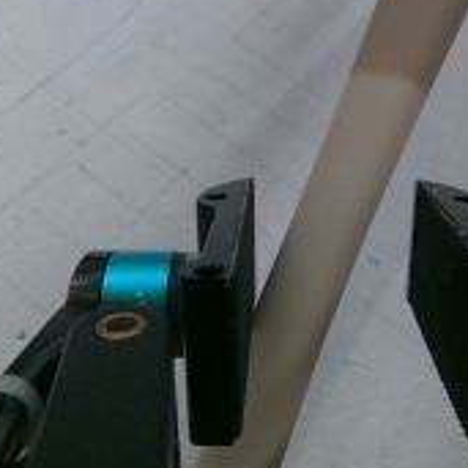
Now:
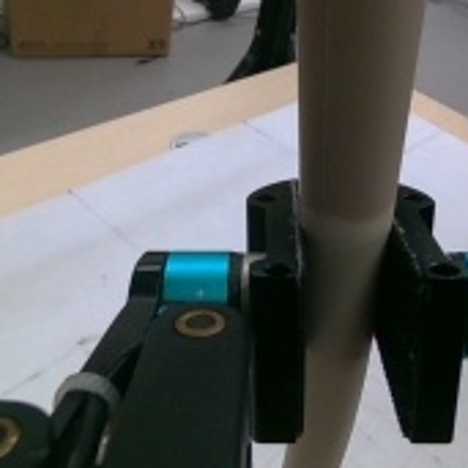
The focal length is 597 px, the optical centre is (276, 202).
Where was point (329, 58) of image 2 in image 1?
moved
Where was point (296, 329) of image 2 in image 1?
on the gripper
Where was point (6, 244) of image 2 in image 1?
out of view
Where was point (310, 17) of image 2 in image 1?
moved
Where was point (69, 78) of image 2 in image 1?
out of view
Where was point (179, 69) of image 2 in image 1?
out of view
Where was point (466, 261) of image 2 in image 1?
on the gripper
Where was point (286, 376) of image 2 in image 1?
on the gripper
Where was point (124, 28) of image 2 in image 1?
out of view
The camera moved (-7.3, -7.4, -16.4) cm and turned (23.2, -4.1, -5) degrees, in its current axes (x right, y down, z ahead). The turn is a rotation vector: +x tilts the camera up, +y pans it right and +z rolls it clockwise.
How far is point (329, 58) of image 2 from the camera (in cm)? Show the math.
Match in image 1: it moved, so can't triangulate
Estimated depth ~ 7.0 cm
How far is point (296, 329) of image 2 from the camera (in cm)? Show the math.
Match in image 1: it moves with the camera, so can't triangulate
Estimated depth ~ 7.9 cm
